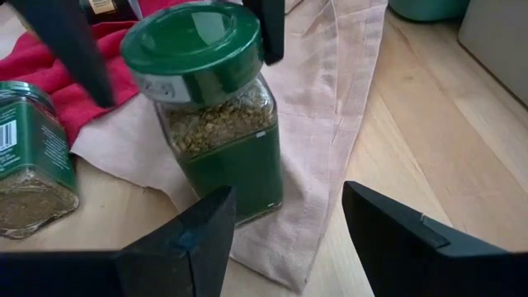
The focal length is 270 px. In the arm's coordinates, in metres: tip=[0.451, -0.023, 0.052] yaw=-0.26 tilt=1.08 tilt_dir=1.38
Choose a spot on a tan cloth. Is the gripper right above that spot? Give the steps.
Tan cloth: at (330, 124)
Where the gripper would land: (295, 240)
Error right in the image ~ 0.031 m
Error up in the image ~ 0.082 m
Image right, in the arm's axes = (cos(yaw), sin(yaw)) = (cos(-0.26), sin(-0.26)) = (0.966, -0.257)
Image up, in the arm's axes = (-sin(yaw), cos(yaw)) = (0.257, 0.966)
Move = error right * image right + error up * image up = 0.031 * (0.966, -0.257) + 0.082 * (0.257, 0.966) = (0.051, 0.071) m
Target = tip + move = (0.451, -0.023) + (0.051, 0.071) = (0.502, 0.048) m
Distance to move = sqrt(0.051**2 + 0.071**2) = 0.087 m
Lined up (within 0.02 m)? 0.087 >= 0.02, so no
